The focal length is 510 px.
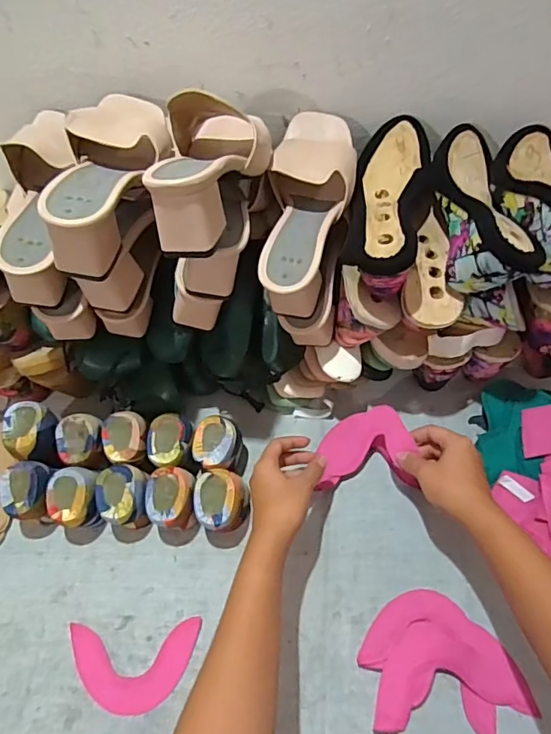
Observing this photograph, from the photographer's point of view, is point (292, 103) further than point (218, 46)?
Yes

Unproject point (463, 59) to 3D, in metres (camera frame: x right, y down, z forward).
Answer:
(0.194, -0.317, 0.525)

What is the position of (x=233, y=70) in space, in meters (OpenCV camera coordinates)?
(-0.044, -0.310, 0.532)

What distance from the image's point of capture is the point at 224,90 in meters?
0.549

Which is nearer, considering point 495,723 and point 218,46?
point 495,723

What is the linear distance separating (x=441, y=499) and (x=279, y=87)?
454mm

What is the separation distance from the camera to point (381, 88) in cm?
54.9

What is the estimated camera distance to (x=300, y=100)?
1.843 feet

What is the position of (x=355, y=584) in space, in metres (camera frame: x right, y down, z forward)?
(0.084, 0.228, 0.535)

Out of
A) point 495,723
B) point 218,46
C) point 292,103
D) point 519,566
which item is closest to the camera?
point 519,566

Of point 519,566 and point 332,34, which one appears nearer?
point 519,566

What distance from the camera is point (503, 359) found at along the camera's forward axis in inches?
22.90

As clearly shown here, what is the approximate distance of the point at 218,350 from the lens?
1.808ft

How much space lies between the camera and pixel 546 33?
1.704 feet

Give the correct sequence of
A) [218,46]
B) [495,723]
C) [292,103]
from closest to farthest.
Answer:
[495,723], [218,46], [292,103]

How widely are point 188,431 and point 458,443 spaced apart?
286mm

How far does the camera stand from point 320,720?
0.472 metres

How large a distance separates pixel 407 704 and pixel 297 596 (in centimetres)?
13.6

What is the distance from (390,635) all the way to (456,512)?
151 millimetres

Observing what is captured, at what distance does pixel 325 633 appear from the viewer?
20.16 inches

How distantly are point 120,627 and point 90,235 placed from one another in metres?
0.392

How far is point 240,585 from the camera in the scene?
1.373 feet

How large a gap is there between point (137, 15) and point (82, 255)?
0.257m
